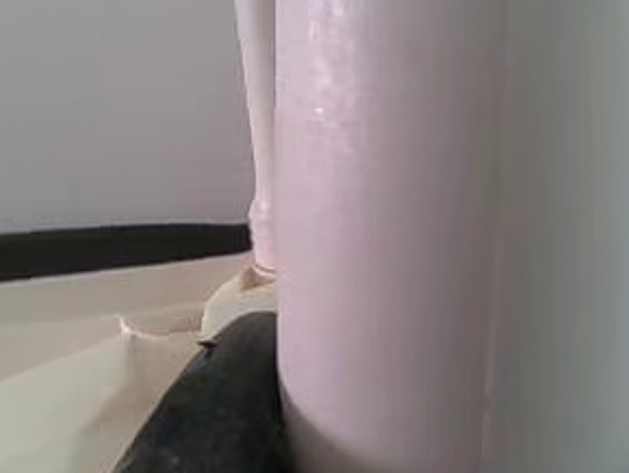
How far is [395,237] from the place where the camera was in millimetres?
62

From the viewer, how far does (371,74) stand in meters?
0.062

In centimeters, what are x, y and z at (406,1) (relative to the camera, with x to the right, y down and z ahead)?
(0.6, -1.6, 6.0)

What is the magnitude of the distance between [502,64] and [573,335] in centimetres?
1.9

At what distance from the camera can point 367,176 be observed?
0.206ft

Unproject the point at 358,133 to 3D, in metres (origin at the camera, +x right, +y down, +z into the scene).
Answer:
(0.003, -0.007, 0.063)

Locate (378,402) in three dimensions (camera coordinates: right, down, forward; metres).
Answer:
(0.005, 0.012, 0.064)

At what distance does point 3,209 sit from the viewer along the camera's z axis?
0.639 m

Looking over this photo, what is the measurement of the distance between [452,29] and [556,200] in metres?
0.014

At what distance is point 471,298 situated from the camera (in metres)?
0.060

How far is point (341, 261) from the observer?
6.5cm

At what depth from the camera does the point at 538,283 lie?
59mm

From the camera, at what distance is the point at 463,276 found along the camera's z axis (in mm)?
60

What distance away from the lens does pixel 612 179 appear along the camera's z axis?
59 mm

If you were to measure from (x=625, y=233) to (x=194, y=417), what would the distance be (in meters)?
0.036
